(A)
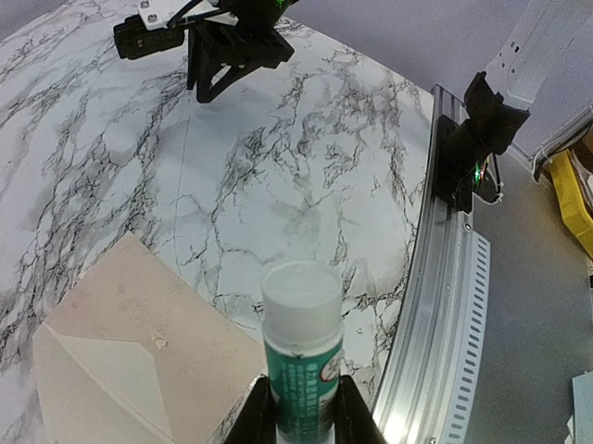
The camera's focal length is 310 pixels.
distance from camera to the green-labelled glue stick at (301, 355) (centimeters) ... 6
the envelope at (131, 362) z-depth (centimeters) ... 20
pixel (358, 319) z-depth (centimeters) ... 28
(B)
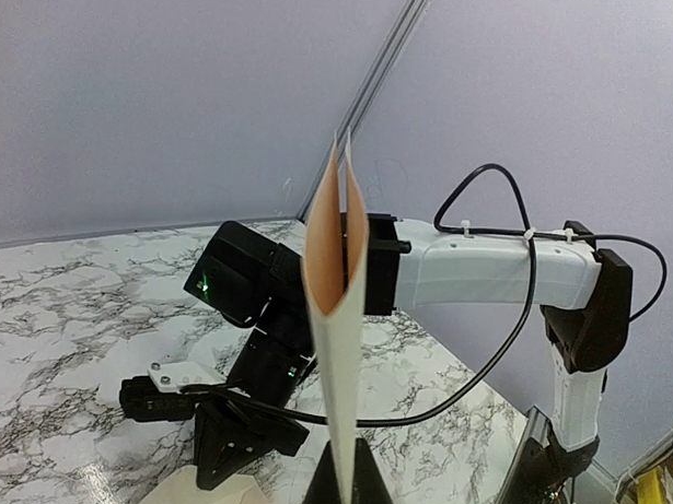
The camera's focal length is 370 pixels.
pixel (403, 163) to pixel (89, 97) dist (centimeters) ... 64
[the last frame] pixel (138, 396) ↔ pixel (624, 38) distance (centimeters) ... 90
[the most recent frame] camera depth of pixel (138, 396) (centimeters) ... 22
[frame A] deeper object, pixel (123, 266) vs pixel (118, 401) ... pixel (123, 266)
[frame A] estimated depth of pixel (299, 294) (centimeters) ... 6
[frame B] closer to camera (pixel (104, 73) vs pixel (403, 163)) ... pixel (104, 73)
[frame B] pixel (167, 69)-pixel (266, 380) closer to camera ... pixel (266, 380)
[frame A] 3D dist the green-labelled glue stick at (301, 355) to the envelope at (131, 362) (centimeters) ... 20
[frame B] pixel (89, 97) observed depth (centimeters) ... 41
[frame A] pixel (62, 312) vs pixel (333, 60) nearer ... pixel (62, 312)
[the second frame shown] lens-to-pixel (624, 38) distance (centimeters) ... 48
